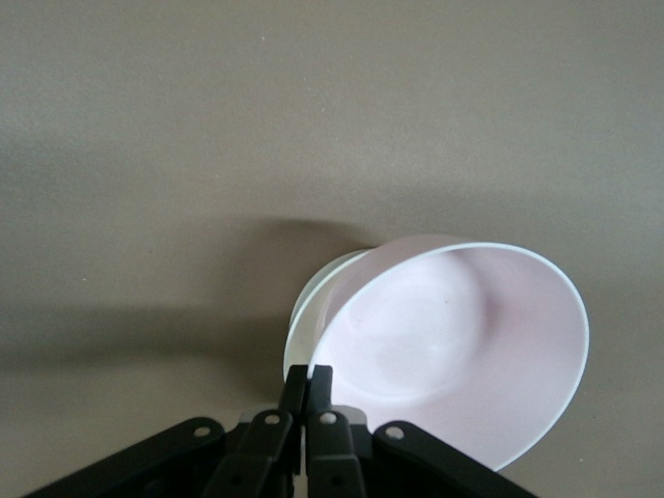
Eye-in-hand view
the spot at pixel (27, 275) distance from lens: 0.189 metres.
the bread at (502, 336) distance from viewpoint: No bread visible.
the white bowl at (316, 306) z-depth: 0.204 metres.
